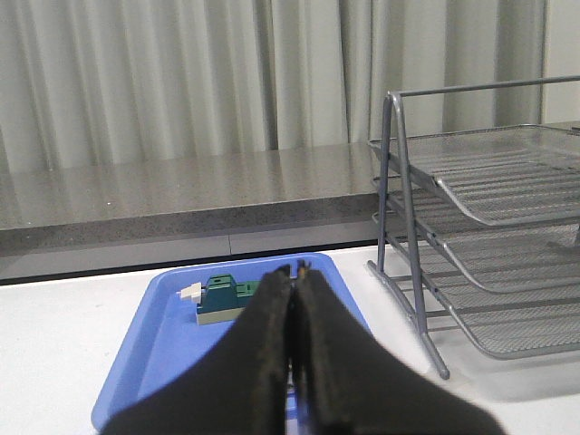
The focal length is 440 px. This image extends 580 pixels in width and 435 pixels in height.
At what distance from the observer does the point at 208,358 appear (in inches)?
3.08

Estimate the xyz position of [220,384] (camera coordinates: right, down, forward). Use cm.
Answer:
(-1.1, 2.9, 6.9)

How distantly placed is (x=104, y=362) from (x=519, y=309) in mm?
475

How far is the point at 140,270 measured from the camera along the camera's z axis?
76.0 cm

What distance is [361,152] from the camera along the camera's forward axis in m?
1.14

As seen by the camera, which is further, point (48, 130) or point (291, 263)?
point (48, 130)

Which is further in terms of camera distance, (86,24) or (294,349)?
(86,24)

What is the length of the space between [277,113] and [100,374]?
929 mm

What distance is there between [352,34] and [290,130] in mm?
317

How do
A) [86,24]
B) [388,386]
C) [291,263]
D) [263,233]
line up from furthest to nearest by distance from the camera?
[86,24] → [263,233] → [291,263] → [388,386]

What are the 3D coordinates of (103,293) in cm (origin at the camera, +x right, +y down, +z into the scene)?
(-28.4, 14.5, 67.9)

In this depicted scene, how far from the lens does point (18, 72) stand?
4.025 feet

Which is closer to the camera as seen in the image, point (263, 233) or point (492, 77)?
point (263, 233)

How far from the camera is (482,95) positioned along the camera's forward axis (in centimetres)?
132.7

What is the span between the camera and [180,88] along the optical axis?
4.166 ft

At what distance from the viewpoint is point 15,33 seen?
1.21m

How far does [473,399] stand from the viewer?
404mm

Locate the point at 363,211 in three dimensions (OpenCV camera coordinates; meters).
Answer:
(0.123, 0.024, 0.750)

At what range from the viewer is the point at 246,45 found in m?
1.24

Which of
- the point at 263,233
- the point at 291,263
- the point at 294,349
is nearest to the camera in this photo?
the point at 294,349

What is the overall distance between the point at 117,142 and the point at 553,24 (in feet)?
4.20

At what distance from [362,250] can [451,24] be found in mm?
849

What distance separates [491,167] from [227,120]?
0.85 meters
